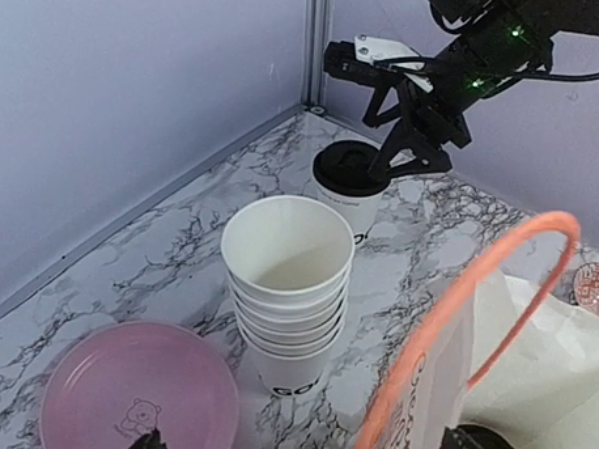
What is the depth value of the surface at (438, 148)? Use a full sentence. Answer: Measured from the camera, the surface at (438, 148) is 380 mm away.
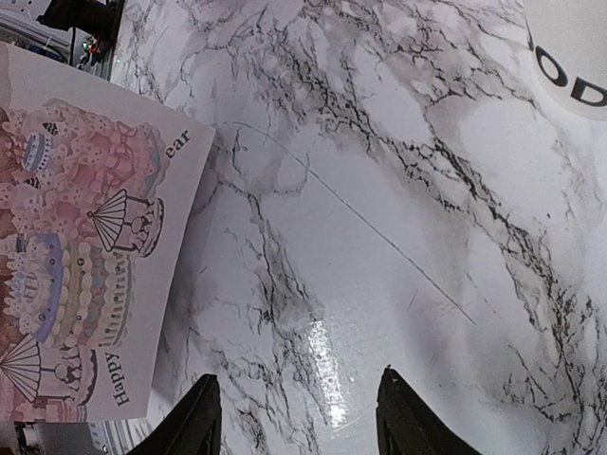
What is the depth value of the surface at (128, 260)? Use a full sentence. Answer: Measured from the camera, the surface at (128, 260) is 174 mm away.
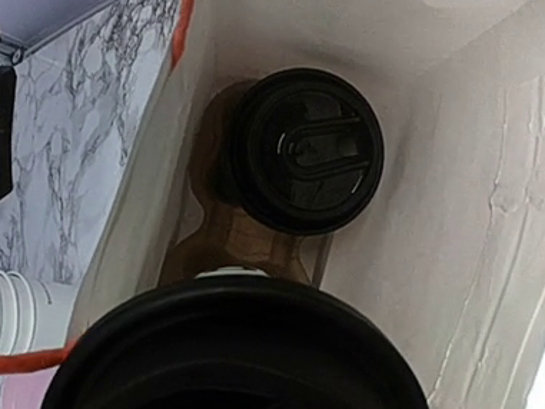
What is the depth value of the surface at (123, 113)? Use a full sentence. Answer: Measured from the camera, the surface at (123, 113) is 529 mm away.
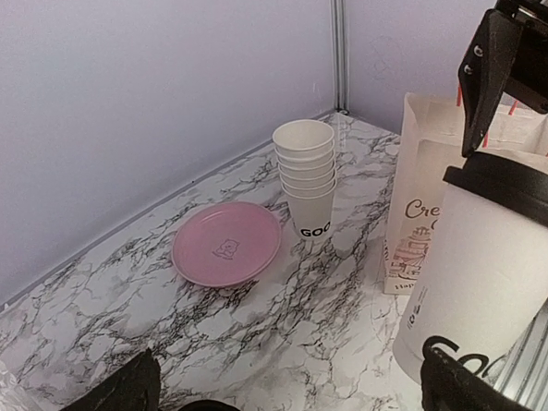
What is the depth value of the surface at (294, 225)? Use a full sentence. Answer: Measured from the camera, the surface at (294, 225) is 546 mm away.
